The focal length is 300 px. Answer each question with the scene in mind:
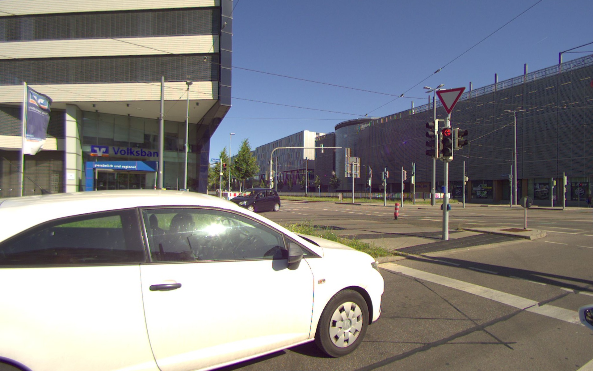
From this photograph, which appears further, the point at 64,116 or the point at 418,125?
the point at 418,125

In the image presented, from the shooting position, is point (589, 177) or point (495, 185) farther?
point (495, 185)

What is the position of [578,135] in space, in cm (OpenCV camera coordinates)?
(4622, -831, 5035)

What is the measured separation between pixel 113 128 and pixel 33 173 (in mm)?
8284

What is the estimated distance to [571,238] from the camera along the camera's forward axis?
9.21 meters

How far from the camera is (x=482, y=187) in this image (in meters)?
64.1

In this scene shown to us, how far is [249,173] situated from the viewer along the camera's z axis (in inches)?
1419

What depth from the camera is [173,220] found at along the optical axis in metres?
2.73

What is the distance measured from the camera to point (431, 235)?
9209 millimetres

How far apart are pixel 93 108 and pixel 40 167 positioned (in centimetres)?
753

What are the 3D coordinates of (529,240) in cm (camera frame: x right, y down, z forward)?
(663, 146, 874)

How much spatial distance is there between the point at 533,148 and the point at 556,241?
196 ft

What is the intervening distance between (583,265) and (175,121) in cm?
3407

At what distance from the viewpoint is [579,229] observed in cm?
1119

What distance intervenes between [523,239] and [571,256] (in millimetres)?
2422

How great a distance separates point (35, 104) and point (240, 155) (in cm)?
1963

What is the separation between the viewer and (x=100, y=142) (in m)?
29.5

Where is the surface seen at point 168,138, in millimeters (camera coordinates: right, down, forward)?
(-15711, -5623, 36543)

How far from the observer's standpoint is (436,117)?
9.19 meters

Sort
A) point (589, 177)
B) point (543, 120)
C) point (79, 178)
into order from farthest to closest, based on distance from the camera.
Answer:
point (543, 120) → point (589, 177) → point (79, 178)

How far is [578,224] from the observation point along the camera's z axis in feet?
42.2

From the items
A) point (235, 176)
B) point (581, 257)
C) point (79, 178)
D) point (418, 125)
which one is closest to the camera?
point (581, 257)

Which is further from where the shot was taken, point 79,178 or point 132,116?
point 132,116
